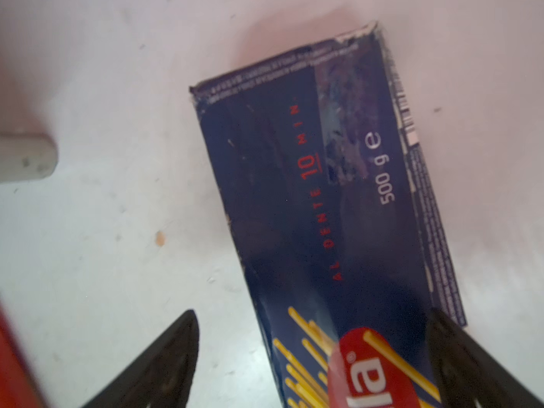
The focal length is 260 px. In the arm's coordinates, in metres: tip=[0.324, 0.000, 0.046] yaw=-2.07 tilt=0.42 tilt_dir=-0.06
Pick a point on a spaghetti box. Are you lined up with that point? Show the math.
Spaghetti box: at (306, 120)
Going straight down, the gripper lands at: (304, 323)
Offset right in the image ~ 0.000 m
Offset up in the image ~ 0.068 m
Image right, in the arm's axes = (cos(yaw), sin(yaw)) = (cos(-2.07), sin(-2.07)) = (-0.479, -0.878)
Image up, in the arm's axes = (-sin(yaw), cos(yaw)) = (0.878, -0.479)
Move = offset right * image right + offset up * image up = 0.000 * (-0.479, -0.878) + 0.068 * (0.878, -0.479) = (0.060, -0.033) m
Target = tip + move = (0.324, 0.000) + (0.060, -0.033) = (0.384, -0.033) m
Length of the move = sqrt(0.060**2 + (-0.033)**2) = 0.068 m
Lined up (within 0.02 m)? 0.068 >= 0.02, so no
